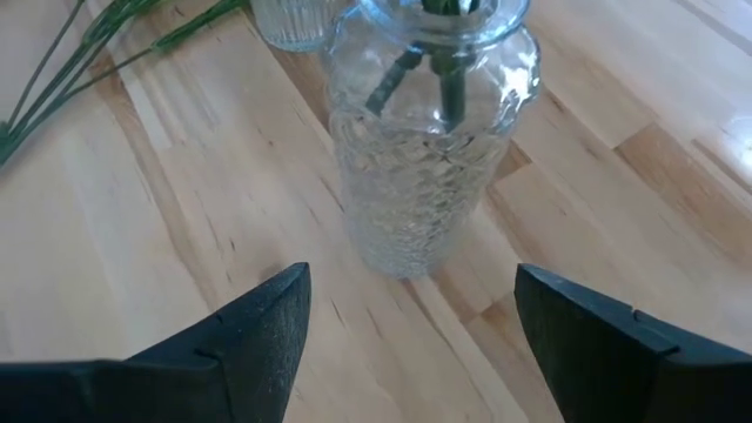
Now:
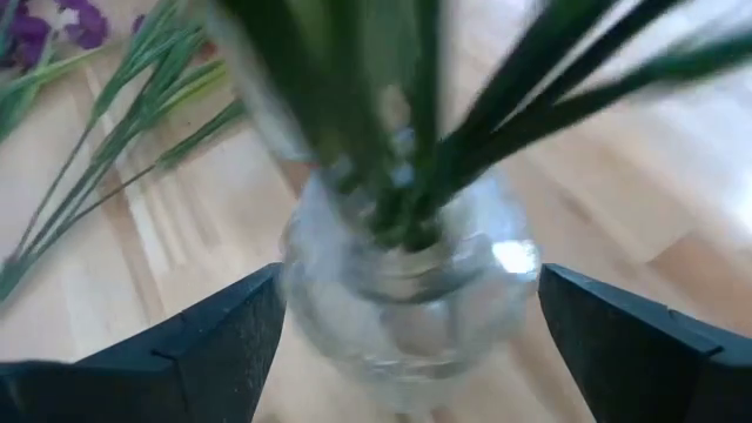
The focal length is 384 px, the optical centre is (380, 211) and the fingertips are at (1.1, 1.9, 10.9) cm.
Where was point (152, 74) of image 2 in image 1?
out of view
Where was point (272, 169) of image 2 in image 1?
[272, 60]
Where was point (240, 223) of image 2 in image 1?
[240, 106]
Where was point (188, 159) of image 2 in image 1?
[184, 47]
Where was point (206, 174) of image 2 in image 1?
[203, 62]
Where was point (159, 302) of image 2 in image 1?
[162, 173]
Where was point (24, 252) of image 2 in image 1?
[18, 122]
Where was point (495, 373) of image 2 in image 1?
[483, 233]
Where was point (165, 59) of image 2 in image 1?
out of view
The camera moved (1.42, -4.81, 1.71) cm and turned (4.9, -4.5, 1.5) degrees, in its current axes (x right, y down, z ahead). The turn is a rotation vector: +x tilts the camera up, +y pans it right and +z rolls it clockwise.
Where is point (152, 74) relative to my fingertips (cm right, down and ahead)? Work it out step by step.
In image 1: out of view, so can't triangulate
Estimated depth ≈ 26.1 cm
Right of the camera ≈ -15.8 cm
Down from the camera ≈ -9.5 cm
Offset = (right, down, depth) - fingertips = (-15.8, -9.5, 26.1) - (1.1, 1.9, 10.9) = (-16.9, -11.4, 15.2) cm
Is that point where the fingertips would close? no
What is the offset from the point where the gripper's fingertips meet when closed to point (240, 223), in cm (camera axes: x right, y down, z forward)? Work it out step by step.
In image 1: (240, 106)
Lens distortion: small
With the camera's turn undone = (240, 106) rotated by (-4.9, 4.5, -1.5) degrees = (273, 146)
Shift in y = 146 - 223 = -77 px
Pixels from centre = 146 - 211 = -65 px
Depth = (focal length × move down - pixels from centre × move ahead) / shift = (384 × (-4.81) - (-65) × 1.71) / (-77) = (-1847.04 - (-111.15)) / (-77) = -1735.89 / (-77) = 22.5 cm
Right of the camera = (x - centre x) × depth / focal length = (240 - 380) × 22.5 / 384 = -8.2 cm
Down from the camera = (y - centre y) × depth / focal length = (223 - 211) × 22.5 / 384 = 0.7 cm
Offset = (right, down, depth) - fingertips = (-8.2, 0.7, 22.5) - (1.1, 1.9, 10.9) = (-9.3, -1.2, 11.6) cm
Is that point where the fingertips would close? no
